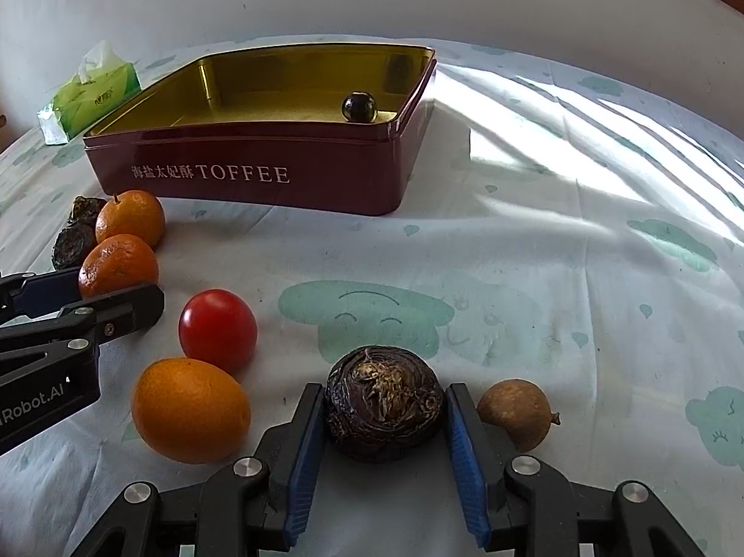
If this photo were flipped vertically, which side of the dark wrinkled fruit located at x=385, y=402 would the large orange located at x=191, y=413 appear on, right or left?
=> Left
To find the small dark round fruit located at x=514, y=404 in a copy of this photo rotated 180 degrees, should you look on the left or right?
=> Left
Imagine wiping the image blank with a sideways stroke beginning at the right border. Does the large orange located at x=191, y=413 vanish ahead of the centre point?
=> No
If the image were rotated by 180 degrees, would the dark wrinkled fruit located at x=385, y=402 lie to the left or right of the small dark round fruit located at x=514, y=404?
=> Right
